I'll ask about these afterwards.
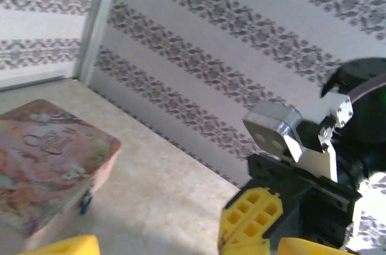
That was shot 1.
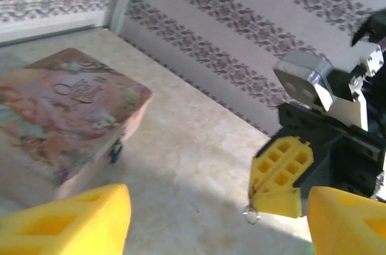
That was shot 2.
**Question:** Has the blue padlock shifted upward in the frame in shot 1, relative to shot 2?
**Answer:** No

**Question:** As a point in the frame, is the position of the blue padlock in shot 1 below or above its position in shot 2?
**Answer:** Below

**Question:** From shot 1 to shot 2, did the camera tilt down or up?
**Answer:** Down

